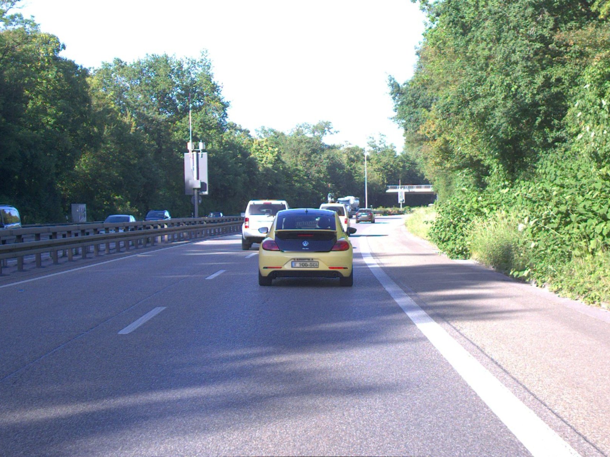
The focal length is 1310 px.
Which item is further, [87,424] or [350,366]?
[350,366]

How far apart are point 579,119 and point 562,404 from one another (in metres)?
29.8

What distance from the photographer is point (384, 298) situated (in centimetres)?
2104

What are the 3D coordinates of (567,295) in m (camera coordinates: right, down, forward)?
(4.52, 1.15, 22.51)

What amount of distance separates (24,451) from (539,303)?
13227mm

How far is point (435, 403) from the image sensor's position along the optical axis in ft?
33.2

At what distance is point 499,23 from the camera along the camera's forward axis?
43.2 metres

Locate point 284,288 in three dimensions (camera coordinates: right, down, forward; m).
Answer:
(-0.36, 1.06, 23.19)

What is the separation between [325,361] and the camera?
1277 cm

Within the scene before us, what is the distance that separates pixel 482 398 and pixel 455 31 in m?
43.9

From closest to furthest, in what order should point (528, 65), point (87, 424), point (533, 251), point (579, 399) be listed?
1. point (87, 424)
2. point (579, 399)
3. point (533, 251)
4. point (528, 65)

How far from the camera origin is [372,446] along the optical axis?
8.40m

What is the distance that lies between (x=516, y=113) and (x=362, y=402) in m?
36.7

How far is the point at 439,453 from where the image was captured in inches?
318

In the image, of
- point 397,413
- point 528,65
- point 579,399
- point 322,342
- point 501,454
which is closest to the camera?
point 501,454

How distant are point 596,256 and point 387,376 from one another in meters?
12.6

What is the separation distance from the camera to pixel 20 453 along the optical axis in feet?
26.5

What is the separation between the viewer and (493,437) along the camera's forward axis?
8.68 metres

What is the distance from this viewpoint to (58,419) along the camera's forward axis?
918 cm

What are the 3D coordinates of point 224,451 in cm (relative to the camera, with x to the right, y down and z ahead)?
(-49, 136, 801)

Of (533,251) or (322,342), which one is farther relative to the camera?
(533,251)

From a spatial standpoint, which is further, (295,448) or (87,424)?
(87,424)

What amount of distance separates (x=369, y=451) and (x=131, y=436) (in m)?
1.56
